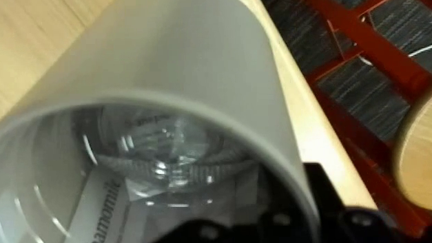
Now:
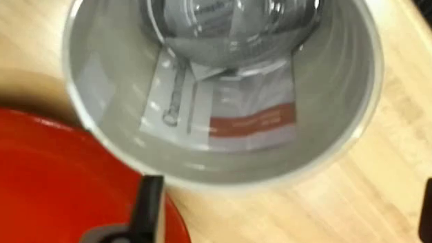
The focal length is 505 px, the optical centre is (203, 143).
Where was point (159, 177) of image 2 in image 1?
moved
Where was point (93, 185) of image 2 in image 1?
out of view
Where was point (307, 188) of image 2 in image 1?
hidden
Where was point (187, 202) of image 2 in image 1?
hidden
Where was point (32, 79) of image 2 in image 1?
out of view
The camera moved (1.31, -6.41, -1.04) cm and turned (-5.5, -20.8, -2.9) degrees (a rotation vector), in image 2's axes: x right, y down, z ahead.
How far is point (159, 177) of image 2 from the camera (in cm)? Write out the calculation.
Same point in image 1: it moved, so can't triangulate
Depth by eye ≈ 15.2 cm
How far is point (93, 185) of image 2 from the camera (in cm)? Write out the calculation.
Same point in image 1: out of view, so can't triangulate
Depth by eye ≈ 35.7 cm
